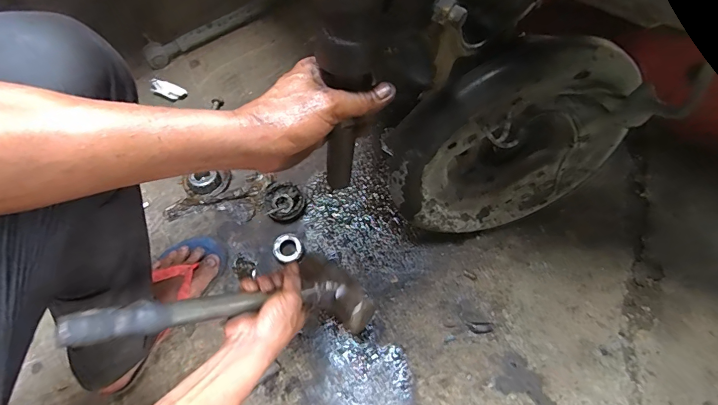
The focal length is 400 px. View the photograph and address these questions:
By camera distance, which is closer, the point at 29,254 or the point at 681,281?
the point at 29,254

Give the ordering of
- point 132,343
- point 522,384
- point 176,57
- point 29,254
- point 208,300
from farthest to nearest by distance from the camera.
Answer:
point 176,57 → point 522,384 → point 132,343 → point 208,300 → point 29,254

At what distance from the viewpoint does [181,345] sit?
0.634 metres

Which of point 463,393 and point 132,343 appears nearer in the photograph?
point 132,343

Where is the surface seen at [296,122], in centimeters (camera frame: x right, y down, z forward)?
(-4.8, -6.1, 30.4)

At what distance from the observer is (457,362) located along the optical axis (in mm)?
616

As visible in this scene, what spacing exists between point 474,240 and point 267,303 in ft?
1.295

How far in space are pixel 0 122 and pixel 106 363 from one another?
37.9 cm

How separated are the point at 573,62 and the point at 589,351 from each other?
0.441m

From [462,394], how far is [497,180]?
32.9 cm

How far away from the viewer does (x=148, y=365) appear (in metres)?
0.616

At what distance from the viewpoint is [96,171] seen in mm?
271

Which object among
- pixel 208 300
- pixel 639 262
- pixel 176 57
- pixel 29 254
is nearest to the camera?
pixel 29 254

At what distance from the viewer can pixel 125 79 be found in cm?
35.8

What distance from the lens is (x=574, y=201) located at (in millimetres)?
724

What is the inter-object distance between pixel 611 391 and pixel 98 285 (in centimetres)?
69.8

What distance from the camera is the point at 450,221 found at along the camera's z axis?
63.3cm

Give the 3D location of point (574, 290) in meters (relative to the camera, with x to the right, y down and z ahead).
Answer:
(0.352, 0.144, 0.658)

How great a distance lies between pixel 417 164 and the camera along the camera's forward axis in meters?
0.497

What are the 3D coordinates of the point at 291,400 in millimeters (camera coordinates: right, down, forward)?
(-101, 298, 601)

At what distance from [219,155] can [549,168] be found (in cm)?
49.9

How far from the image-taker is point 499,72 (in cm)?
42.9

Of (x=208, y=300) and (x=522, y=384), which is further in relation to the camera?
(x=522, y=384)
